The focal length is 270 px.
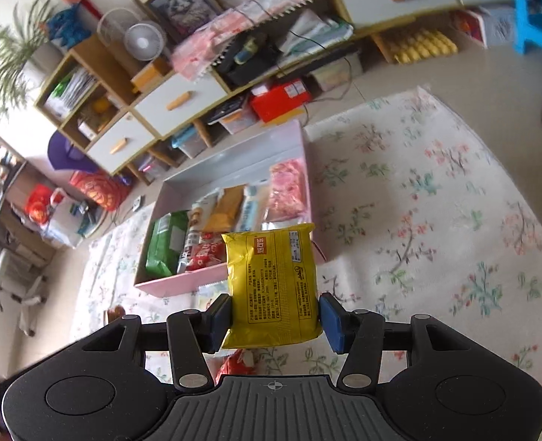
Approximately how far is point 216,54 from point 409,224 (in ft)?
3.030

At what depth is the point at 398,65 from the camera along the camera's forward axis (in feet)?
2.972

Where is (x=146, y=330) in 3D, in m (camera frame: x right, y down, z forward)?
(-0.042, 0.037, 0.083)

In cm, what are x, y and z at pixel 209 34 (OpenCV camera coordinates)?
(-22.7, -67.9, 84.0)

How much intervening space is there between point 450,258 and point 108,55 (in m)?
1.350

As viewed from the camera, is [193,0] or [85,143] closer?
[193,0]

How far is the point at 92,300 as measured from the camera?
0.465m

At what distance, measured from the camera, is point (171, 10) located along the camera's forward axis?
2.913ft

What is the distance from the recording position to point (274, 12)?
2.470ft

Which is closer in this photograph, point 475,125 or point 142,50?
point 475,125

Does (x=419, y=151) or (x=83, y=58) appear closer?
(x=419, y=151)

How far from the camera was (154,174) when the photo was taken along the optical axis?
1347 millimetres

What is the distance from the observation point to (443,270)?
0.664 ft

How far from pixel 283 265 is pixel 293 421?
8.8cm

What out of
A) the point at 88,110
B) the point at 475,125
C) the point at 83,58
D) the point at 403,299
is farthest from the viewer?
the point at 88,110

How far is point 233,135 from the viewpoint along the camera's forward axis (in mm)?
1187

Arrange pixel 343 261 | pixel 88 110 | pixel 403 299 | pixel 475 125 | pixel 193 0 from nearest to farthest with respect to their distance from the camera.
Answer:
pixel 403 299 → pixel 343 261 → pixel 475 125 → pixel 193 0 → pixel 88 110

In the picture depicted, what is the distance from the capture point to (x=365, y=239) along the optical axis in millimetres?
260

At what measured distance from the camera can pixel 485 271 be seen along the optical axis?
0.179 m

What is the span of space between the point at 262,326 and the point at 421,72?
1.089m

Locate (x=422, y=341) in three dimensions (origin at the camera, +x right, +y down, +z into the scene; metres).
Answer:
(0.044, 0.035, 0.066)

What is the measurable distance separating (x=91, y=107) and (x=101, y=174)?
398 mm

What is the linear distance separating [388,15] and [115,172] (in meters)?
1.402
